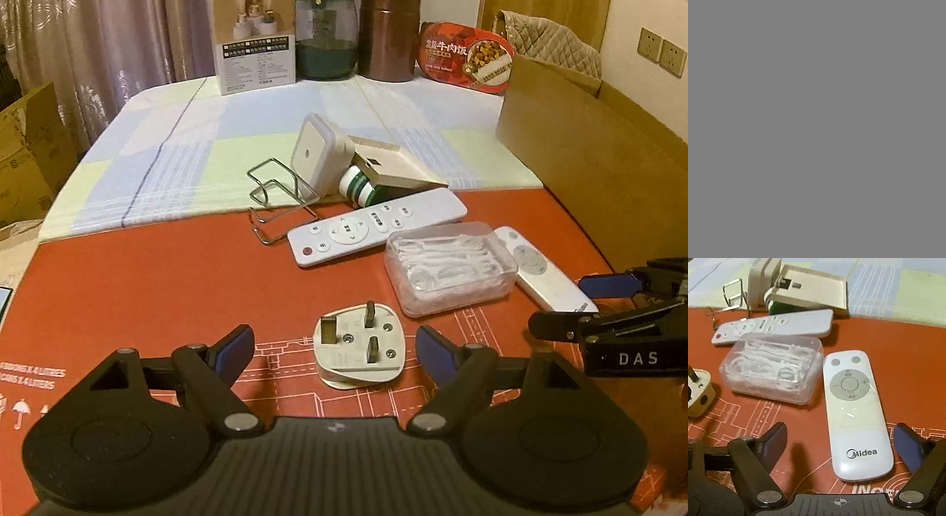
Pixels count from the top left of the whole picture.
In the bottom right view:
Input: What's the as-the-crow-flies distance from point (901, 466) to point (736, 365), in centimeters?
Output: about 16.0 cm
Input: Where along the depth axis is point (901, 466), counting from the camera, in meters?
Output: about 0.158 m
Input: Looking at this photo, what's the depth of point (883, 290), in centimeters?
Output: about 29.1 cm
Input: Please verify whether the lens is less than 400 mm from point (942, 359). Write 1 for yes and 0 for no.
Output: 1
